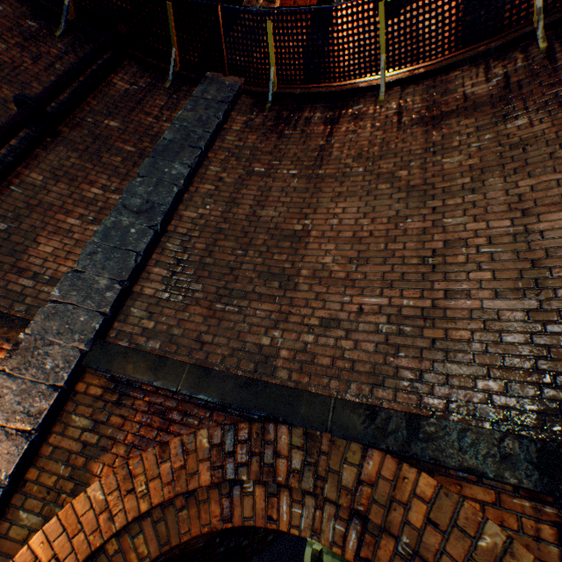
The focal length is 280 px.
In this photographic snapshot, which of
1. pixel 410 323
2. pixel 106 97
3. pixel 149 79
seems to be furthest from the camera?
pixel 149 79

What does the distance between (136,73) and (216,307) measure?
15.8 ft

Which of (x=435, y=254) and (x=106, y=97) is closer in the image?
(x=435, y=254)

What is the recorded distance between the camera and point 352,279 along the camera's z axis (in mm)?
2875

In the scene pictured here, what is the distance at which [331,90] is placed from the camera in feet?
15.4

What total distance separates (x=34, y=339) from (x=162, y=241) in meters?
1.63

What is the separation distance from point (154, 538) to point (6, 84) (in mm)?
6050

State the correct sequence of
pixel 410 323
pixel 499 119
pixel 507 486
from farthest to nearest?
pixel 499 119 > pixel 410 323 > pixel 507 486

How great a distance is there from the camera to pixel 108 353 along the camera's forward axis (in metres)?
2.81

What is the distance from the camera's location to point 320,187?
3.73 meters

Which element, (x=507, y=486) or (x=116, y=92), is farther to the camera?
(x=116, y=92)

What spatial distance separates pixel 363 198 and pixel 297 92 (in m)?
2.80

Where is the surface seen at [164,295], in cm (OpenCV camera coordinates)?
(-134, 17, 323)

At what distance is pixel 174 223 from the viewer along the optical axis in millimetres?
3727

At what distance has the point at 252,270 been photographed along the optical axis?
10.7 feet

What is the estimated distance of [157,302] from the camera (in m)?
3.19

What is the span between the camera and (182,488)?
217 cm

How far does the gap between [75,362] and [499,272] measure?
3886 millimetres

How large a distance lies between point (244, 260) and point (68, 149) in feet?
10.4

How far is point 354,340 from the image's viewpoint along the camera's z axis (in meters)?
2.54

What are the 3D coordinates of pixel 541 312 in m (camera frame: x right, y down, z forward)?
(1.91, 0.23, 2.06)

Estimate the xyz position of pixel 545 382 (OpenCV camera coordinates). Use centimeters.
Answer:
(174, 67, 185)
